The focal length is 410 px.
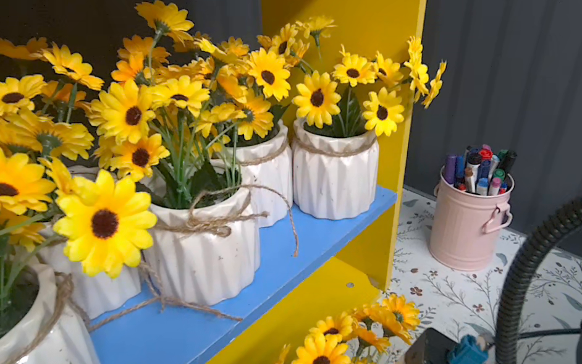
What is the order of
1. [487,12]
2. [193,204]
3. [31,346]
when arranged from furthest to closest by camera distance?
[487,12] → [193,204] → [31,346]

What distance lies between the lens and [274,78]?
12.83 inches

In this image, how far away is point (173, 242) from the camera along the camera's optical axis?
29.8cm

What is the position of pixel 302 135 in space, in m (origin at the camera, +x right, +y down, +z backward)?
(0.012, -0.039, -0.399)

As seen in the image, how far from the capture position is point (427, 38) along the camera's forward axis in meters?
0.691

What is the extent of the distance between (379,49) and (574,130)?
371 millimetres

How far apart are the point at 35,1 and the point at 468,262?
0.578 meters

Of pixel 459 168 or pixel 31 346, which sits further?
pixel 459 168

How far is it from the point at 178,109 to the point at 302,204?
166 millimetres

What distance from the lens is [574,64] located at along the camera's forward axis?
0.557m

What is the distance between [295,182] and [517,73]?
0.414 metres

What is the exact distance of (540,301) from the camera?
497 mm

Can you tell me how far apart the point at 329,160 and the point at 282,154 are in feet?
0.147

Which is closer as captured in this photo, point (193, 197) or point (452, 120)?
point (193, 197)

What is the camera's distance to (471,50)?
0.648m

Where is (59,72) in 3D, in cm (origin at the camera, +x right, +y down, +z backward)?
(-13.9, -6.0, -27.2)

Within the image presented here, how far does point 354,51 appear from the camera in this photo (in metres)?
0.430

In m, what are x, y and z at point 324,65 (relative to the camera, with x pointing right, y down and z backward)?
(0.035, -0.106, -0.425)

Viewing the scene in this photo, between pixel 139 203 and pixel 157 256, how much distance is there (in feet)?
0.448

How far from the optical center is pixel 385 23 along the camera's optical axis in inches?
15.57

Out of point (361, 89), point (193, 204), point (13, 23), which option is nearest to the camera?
point (193, 204)

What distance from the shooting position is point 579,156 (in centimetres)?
58.5
